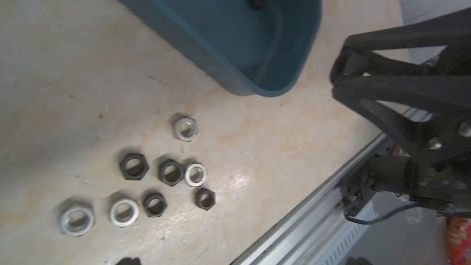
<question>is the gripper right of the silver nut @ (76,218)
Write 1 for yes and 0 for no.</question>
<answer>1</answer>
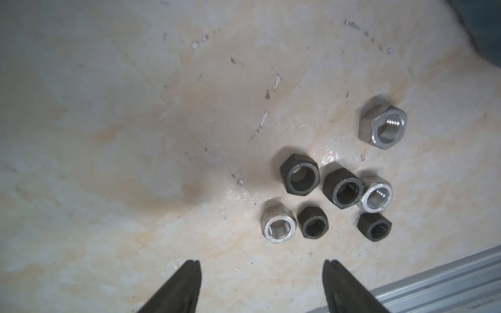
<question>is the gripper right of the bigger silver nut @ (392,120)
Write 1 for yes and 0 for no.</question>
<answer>0</answer>
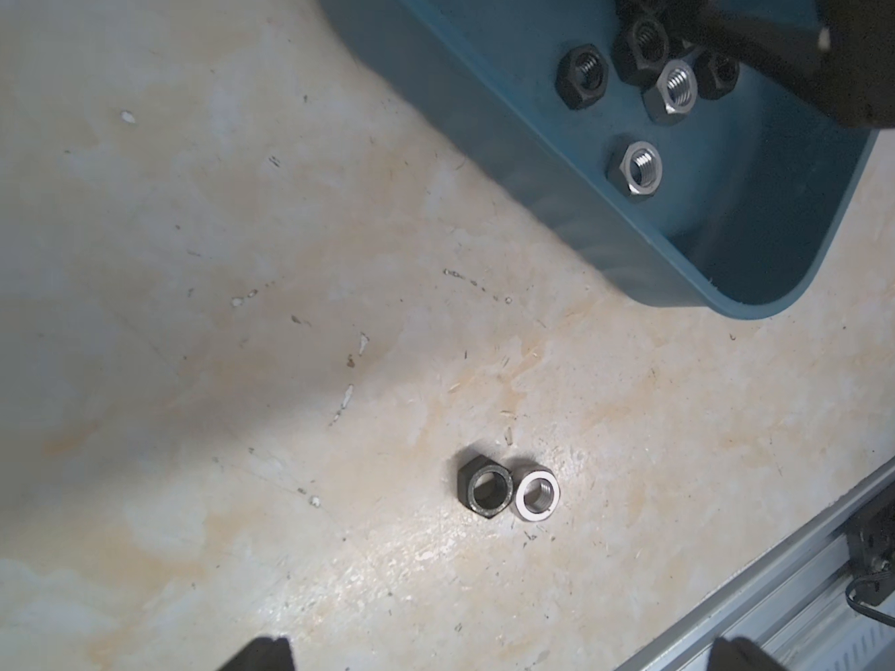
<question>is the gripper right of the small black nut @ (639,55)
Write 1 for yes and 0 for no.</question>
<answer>0</answer>
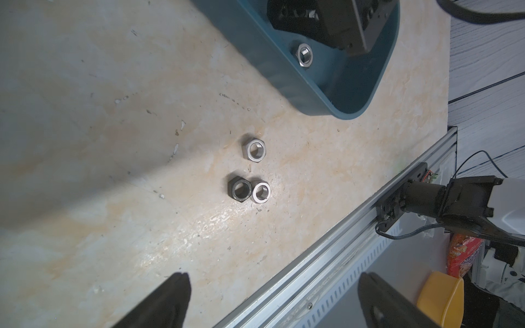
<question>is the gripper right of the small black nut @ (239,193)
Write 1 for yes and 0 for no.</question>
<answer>1</answer>
